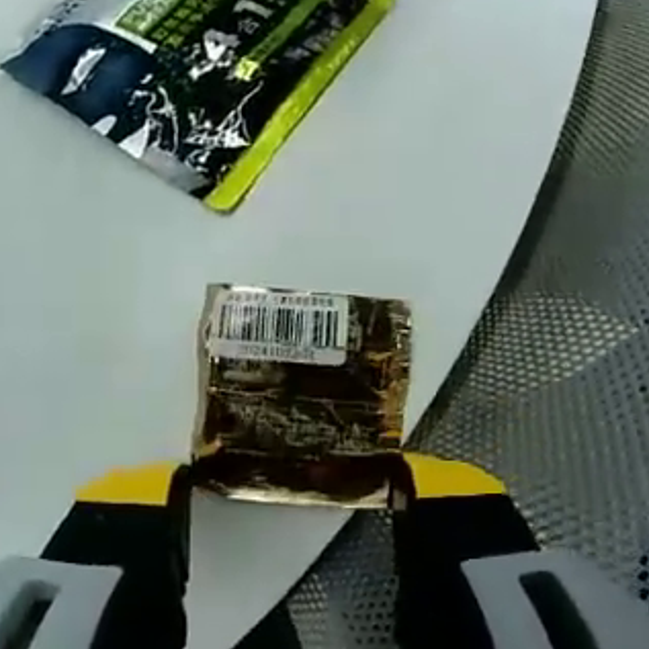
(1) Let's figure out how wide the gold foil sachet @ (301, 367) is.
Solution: 59 millimeters
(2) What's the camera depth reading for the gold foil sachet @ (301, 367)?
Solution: 119 millimeters
